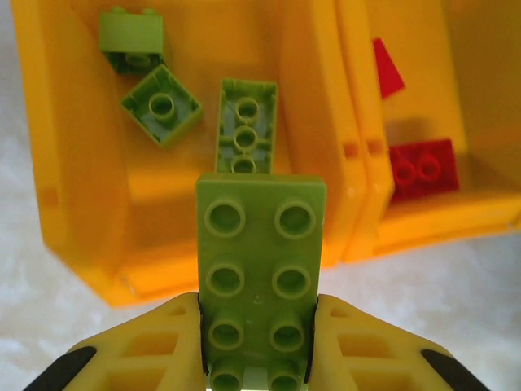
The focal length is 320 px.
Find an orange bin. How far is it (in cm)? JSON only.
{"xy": [116, 195], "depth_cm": 16.6}
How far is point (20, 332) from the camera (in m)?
0.183
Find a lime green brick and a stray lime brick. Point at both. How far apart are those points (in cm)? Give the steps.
Lime green brick: pixel (259, 220), depth ≈ 7.5 cm
Stray lime brick: pixel (159, 103), depth ≈ 17.1 cm
Difference across the image ≈ 7.6 cm
Depth difference = 17.1 - 7.5 = 9.6 cm
Straight-line distance = sqrt(difference across the image^2 + depth difference^2) = sqrt(7.6^2 + 9.6^2) = 12.2 cm
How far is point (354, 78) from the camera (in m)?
0.125
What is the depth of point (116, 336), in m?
0.068
